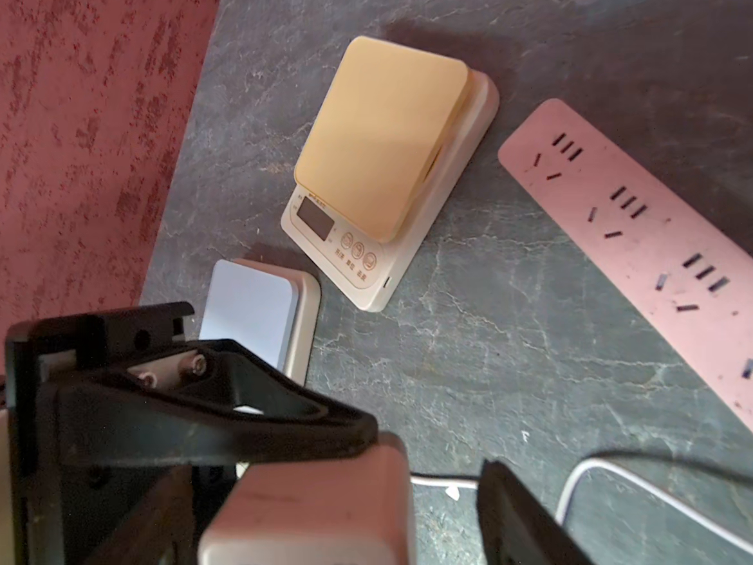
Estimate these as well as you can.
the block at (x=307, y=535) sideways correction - 0.4 cm left.
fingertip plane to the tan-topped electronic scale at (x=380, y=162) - 24.8 cm.
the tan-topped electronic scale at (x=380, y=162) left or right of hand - Right.
